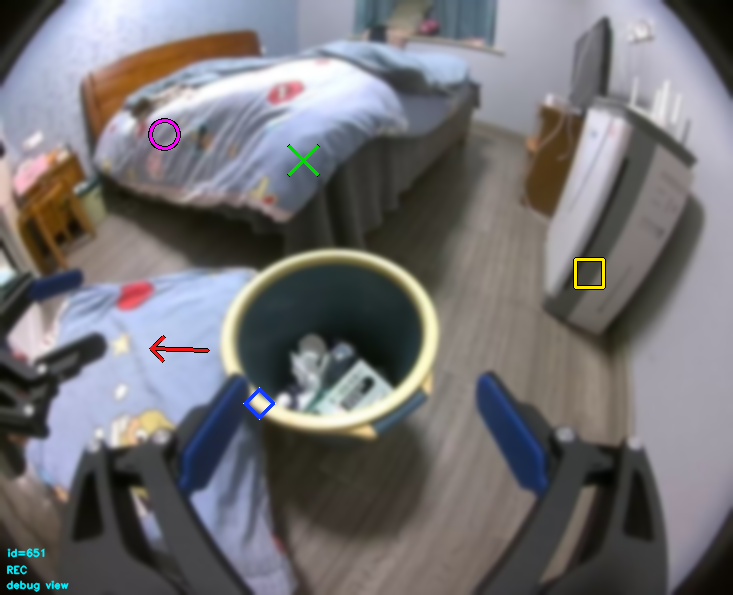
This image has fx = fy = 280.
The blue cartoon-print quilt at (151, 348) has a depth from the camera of 0.32 meters.
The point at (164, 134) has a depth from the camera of 0.64 meters.
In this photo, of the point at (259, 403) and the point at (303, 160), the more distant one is the point at (303, 160).
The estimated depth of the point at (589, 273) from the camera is 0.53 meters.
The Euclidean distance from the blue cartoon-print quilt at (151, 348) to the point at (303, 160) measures 0.35 meters.
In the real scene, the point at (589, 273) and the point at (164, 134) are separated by 1.32 meters, point to point.
